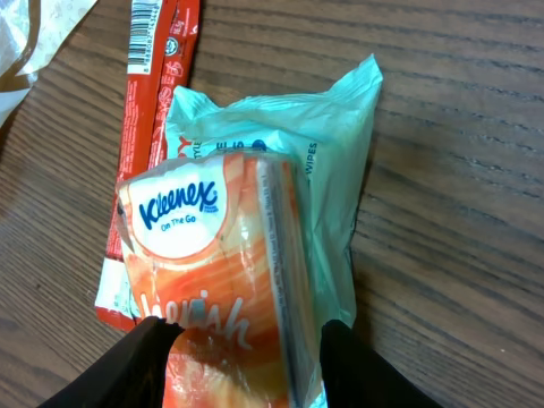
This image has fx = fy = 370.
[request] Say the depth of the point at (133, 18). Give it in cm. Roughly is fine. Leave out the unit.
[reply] 15
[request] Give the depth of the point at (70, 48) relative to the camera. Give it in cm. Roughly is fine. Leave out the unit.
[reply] 18
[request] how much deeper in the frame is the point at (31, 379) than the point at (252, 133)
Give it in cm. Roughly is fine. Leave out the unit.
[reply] 8
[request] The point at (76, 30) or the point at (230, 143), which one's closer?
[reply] point at (230, 143)
